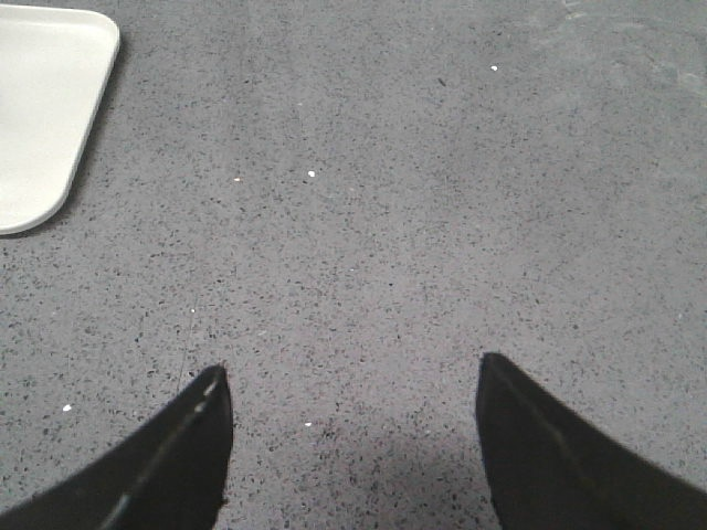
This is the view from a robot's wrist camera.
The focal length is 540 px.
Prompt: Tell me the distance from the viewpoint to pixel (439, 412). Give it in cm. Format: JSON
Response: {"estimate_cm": 30.6}

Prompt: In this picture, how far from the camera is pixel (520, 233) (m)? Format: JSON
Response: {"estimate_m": 0.380}

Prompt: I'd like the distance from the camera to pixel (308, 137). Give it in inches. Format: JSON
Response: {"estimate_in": 16.2}

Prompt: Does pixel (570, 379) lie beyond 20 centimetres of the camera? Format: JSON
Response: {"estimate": true}

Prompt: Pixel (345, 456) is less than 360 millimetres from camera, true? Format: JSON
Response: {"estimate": true}

